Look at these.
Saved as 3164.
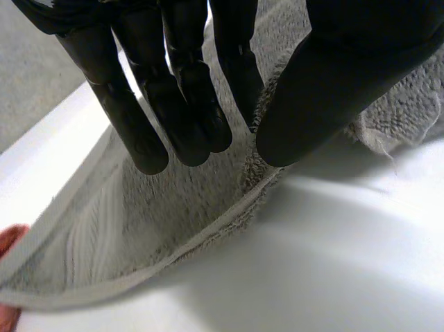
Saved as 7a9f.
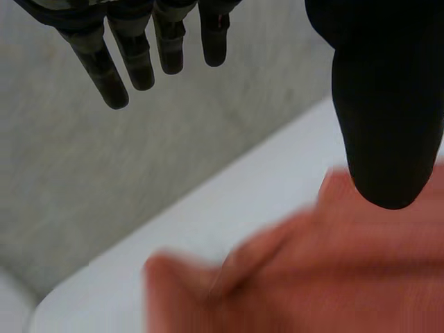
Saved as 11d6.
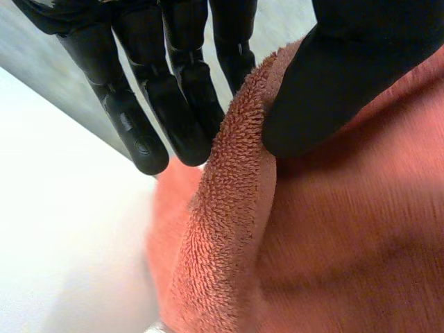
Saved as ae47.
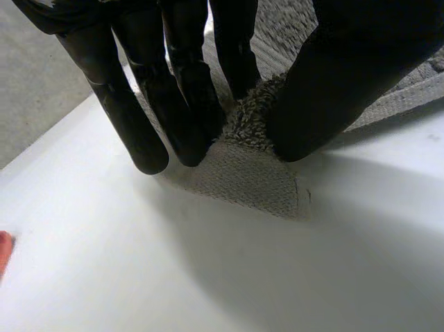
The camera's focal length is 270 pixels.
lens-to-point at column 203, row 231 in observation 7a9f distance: 48 cm
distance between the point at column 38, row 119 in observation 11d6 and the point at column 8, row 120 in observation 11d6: 5 cm
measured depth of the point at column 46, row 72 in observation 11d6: 44 cm
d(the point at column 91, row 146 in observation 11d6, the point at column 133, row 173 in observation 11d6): 8 cm
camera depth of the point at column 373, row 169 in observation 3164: 13 cm
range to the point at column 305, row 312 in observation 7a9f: 25 cm
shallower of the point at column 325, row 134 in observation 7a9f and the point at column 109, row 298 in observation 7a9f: the point at column 109, row 298 in observation 7a9f
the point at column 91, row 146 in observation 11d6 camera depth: 43 cm
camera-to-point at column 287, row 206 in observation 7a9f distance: 42 cm
